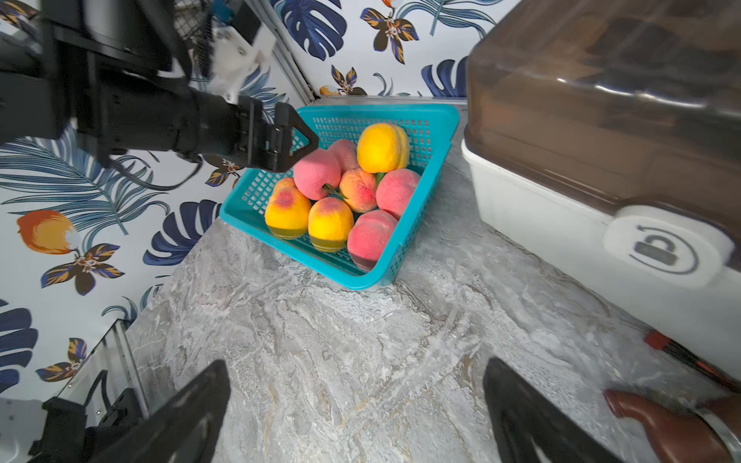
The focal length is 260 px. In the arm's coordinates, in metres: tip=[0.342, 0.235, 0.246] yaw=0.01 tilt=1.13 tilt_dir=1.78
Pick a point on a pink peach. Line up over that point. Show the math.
Pink peach: at (371, 232)
Where the gripper would land: (445, 411)
Error right in the image ≈ -0.051 m
Error up in the image ≈ 0.177 m
Image right, in the arm's axes = (cos(yaw), sin(yaw)) = (cos(0.01), sin(0.01)) = (1.000, 0.010)
Image up, in the arm's axes = (-sin(yaw), cos(yaw)) = (-0.010, 1.000)
Move = error right · image right + error up · image up = -0.051 · (1.000, 0.010) + 0.177 · (-0.010, 1.000) = (-0.053, 0.176) m
Goal = tip + move = (0.342, 0.235) + (-0.053, 0.176) = (0.289, 0.411) m
Distance to move = √((-0.053)² + 0.176²) = 0.184 m
Already lined up (within 0.02 m)? 0.184 ≥ 0.02, so no
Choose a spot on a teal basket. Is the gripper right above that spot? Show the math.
Teal basket: at (428, 122)
Where the gripper would land: (445, 411)
Error right in the image ≈ 0.045 m (measured parallel to the ground, though from here the point appears left of the landing spot)
Error up in the image ≈ 0.320 m
Image right, in the arm's axes = (cos(yaw), sin(yaw)) = (cos(0.01), sin(0.01)) = (1.000, 0.010)
Image up, in the arm's axes = (-sin(yaw), cos(yaw)) = (-0.010, 1.000)
Move = error right · image right + error up · image up = 0.045 · (1.000, 0.010) + 0.320 · (-0.010, 1.000) = (0.042, 0.320) m
Goal = tip + move = (0.342, 0.235) + (0.042, 0.320) = (0.384, 0.555) m
Distance to move = √(0.042² + 0.320²) = 0.323 m
Lined up (within 0.02 m)? 0.323 ≥ 0.02, so no
